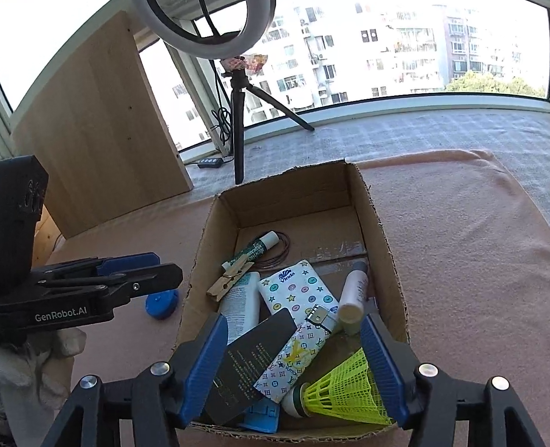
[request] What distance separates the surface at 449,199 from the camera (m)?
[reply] 0.270 m
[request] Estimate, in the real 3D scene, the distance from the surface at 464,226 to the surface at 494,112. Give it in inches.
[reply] 15.9 in
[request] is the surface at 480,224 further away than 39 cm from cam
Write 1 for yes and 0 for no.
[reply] 0
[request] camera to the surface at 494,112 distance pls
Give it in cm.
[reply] 38.9 cm
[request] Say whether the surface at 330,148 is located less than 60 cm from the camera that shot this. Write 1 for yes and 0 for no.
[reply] 1
